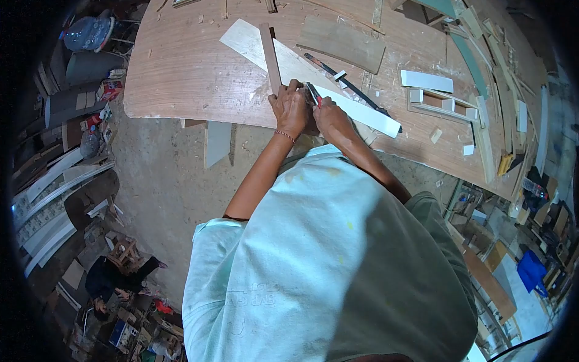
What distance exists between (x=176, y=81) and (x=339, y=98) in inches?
18.13

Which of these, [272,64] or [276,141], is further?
[272,64]

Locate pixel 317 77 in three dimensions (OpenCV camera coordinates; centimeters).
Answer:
(6.4, -24.5, 39.4)

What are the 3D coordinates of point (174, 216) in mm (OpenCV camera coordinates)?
(-1105, 327, 1537)

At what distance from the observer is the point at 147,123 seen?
1.225m

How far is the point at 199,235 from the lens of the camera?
272mm

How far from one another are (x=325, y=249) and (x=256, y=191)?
0.540 feet

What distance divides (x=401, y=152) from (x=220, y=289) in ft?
1.758

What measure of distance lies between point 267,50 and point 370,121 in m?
0.304

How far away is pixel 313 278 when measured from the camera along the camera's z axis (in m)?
0.177

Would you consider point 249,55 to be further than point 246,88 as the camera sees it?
No

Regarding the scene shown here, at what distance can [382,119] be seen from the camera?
16.19 inches

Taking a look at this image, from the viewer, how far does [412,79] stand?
1.200ft

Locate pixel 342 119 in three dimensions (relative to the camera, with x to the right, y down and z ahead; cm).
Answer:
(9.7, -11.6, 33.1)

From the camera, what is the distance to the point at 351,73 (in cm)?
39.7

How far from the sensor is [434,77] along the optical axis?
35.5 centimetres

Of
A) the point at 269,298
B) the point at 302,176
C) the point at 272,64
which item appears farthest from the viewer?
the point at 272,64

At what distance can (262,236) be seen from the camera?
0.215 meters

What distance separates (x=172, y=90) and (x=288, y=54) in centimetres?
35.0

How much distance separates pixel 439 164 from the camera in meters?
0.466

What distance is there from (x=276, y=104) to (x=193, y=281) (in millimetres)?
345

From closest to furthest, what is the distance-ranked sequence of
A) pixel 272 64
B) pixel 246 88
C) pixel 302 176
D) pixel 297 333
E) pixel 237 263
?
pixel 297 333
pixel 237 263
pixel 302 176
pixel 272 64
pixel 246 88

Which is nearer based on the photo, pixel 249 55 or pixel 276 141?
pixel 276 141
